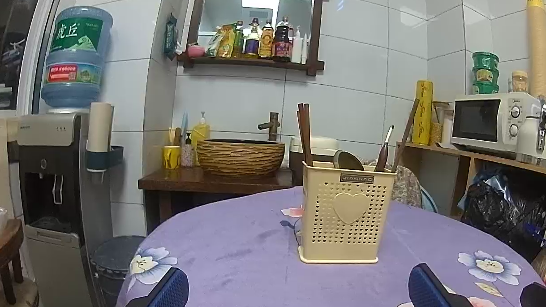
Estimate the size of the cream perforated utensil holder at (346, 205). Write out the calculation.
True size ≈ 13.2 cm
Edges: (303, 211), (386, 217)
Apparent size = √((386 - 303)² + (217 - 211)²) = 83 px
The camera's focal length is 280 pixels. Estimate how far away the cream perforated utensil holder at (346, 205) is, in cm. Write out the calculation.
Depth = focal length · true size / apparent size = 280 · 13.2 / 83 = 44.5 cm
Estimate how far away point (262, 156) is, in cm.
103.9
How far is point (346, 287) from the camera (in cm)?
36.2
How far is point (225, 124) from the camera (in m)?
1.369
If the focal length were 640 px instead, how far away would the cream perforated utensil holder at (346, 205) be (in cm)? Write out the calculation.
Depth = focal length · true size / apparent size = 640 · 13.2 / 83 = 101.8 cm
